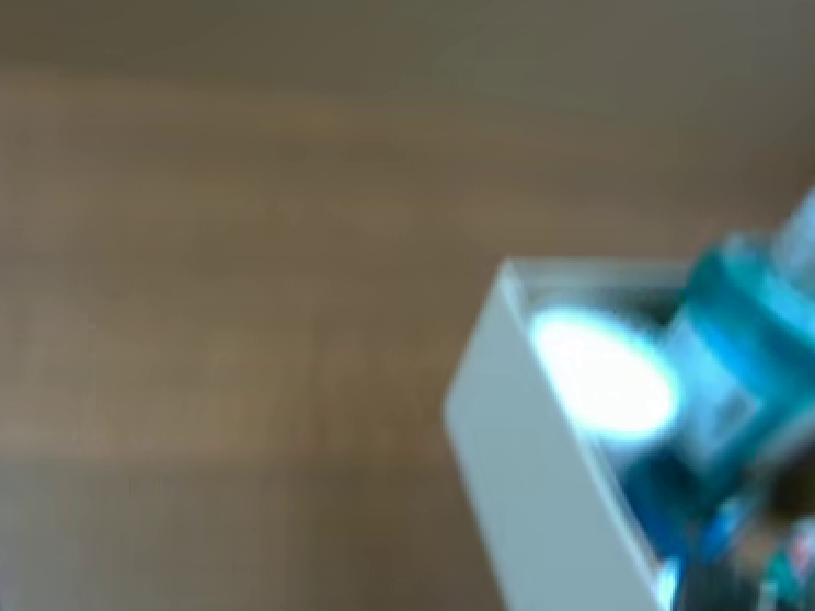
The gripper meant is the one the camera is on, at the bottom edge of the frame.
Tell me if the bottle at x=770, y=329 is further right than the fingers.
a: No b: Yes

b: Yes

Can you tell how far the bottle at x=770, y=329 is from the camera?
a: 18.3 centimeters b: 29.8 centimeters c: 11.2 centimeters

b: 29.8 centimeters

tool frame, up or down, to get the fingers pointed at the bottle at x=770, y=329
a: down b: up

a: down

